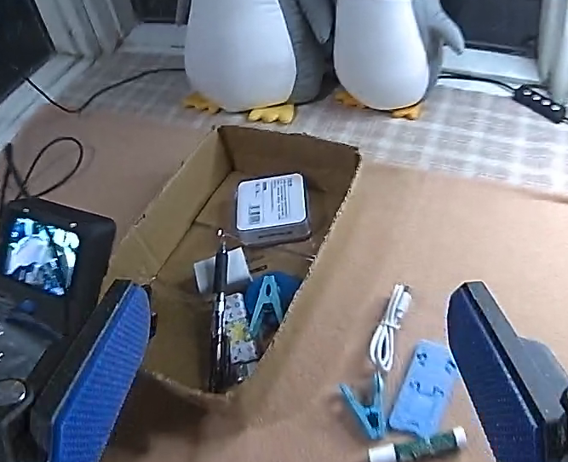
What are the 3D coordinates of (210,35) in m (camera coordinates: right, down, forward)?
(-0.088, -0.228, 0.587)

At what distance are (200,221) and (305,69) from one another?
0.223 metres

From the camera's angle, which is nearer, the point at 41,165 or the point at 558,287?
the point at 558,287

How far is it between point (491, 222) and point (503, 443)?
1.405ft

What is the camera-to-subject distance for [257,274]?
48.0 cm

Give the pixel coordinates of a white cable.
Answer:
[390,326]

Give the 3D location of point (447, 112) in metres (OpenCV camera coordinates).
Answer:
(0.193, -0.137, 0.590)

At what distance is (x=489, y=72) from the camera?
0.600 m

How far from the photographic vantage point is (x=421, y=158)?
1.809 ft

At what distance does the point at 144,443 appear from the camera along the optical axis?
402mm

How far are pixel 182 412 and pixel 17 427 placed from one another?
365 mm

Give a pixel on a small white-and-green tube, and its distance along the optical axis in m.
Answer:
[418, 451], 0.350 m

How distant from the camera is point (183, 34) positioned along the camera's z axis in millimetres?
787

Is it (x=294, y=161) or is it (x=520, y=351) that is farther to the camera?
(x=294, y=161)

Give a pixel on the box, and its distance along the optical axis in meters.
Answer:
(167, 206), 0.505 meters

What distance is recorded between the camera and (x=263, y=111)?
2.088ft

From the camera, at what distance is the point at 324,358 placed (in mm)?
427

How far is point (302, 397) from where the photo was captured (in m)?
0.409

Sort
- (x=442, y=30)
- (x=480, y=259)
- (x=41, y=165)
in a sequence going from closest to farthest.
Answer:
(x=480, y=259) < (x=442, y=30) < (x=41, y=165)

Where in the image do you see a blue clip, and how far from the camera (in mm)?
[367,407], 384 mm

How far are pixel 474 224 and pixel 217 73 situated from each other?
0.344m
